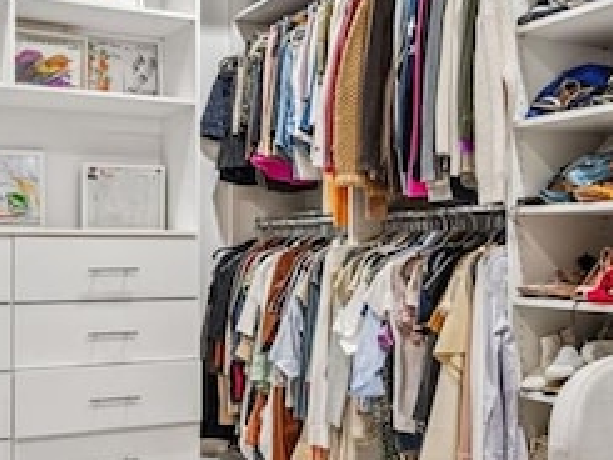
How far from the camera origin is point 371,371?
284 cm

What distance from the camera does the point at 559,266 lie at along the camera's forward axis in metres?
2.61

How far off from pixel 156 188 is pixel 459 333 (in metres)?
1.65

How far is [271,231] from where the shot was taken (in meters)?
3.94

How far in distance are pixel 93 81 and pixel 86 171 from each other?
392 millimetres

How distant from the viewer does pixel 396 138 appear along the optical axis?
9.07ft

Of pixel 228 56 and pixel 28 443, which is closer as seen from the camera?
pixel 28 443

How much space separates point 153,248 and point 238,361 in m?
0.57

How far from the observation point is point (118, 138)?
3.72 meters

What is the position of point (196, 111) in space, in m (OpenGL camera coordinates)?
(-0.48, 0.50, -3.62)

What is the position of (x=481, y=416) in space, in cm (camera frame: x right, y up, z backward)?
(48, -53, -250)

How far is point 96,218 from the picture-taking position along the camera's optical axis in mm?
3584

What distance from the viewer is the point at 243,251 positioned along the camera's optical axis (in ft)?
12.2

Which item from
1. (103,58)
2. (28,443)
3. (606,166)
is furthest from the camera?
(103,58)

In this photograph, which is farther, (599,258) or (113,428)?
(113,428)

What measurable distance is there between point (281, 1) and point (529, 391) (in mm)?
2011

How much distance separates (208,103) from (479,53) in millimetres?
1439

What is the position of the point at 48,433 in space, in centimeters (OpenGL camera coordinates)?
(-97, -76, -312)

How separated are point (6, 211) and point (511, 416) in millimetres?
2108

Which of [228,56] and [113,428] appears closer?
[113,428]

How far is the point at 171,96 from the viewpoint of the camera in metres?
3.77

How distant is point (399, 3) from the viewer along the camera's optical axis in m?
2.82

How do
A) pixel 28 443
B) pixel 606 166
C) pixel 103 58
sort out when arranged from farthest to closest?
pixel 103 58 > pixel 28 443 > pixel 606 166
